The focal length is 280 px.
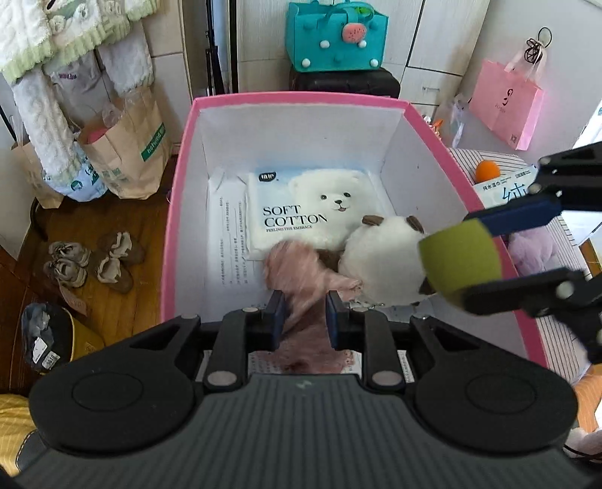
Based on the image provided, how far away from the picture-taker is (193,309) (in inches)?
6.41

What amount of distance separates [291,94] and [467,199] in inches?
6.54

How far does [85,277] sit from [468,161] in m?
1.233

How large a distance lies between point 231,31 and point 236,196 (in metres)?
0.551

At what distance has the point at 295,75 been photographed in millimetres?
778

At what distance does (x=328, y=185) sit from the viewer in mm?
281

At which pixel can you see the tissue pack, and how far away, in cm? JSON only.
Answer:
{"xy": [301, 211], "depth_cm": 25.9}

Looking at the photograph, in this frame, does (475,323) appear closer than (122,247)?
Yes

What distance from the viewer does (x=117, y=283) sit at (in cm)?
82.6

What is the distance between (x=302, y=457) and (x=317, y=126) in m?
0.258

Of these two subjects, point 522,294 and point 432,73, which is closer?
point 522,294

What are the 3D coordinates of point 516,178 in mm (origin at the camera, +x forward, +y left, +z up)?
(294, -287, 71)

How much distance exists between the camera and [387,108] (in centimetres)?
24.5

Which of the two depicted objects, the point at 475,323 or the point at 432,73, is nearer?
the point at 475,323

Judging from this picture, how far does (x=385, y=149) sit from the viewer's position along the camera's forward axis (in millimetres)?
288

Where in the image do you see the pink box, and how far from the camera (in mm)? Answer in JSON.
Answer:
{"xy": [177, 211], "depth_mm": 151}

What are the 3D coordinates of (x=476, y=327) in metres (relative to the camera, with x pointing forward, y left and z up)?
(0.175, -0.132, -0.073)

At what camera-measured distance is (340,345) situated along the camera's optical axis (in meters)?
0.099

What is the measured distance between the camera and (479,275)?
0.108 m

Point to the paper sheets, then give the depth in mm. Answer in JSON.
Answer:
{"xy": [230, 241], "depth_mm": 255}
